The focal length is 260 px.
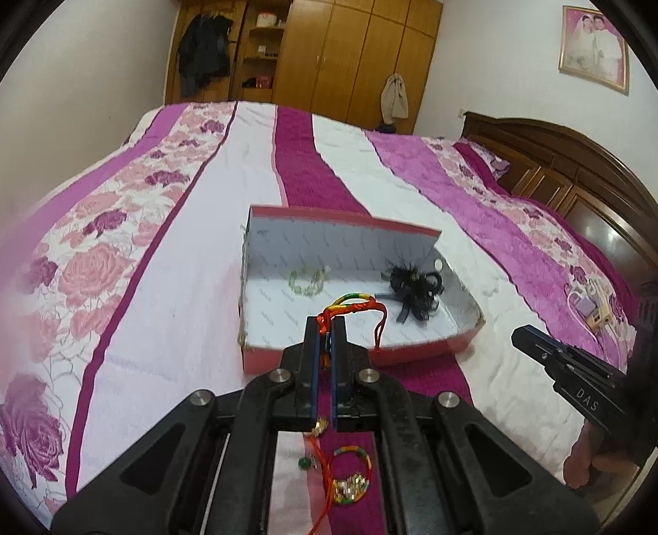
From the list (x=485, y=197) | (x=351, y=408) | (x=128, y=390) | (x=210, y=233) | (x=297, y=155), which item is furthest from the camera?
(x=485, y=197)

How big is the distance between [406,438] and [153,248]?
0.36 meters

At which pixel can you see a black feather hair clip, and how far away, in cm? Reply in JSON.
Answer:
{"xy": [414, 289], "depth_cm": 31.3}

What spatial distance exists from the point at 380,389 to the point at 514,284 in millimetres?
545

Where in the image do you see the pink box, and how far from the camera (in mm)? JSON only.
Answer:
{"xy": [405, 354], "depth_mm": 231}

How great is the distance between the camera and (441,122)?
80.21 inches

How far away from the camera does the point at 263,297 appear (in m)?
0.29

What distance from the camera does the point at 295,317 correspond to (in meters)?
0.27

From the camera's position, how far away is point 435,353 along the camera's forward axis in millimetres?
256

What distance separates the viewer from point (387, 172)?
2.984ft

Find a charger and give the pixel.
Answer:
(593, 307)

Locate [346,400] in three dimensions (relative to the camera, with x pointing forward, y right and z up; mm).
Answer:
(66, 5, -38)

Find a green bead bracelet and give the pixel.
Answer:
(308, 282)

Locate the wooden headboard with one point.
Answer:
[578, 180]

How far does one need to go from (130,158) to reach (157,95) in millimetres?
2490

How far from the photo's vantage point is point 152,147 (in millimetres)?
661

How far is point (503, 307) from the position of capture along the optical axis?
1.227 ft

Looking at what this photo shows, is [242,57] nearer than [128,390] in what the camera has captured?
No

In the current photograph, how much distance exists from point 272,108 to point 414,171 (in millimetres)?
746

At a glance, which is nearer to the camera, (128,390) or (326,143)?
(128,390)

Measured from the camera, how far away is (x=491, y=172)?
4.154 feet

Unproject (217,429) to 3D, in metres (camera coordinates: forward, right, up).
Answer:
(0.056, -0.031, -0.045)
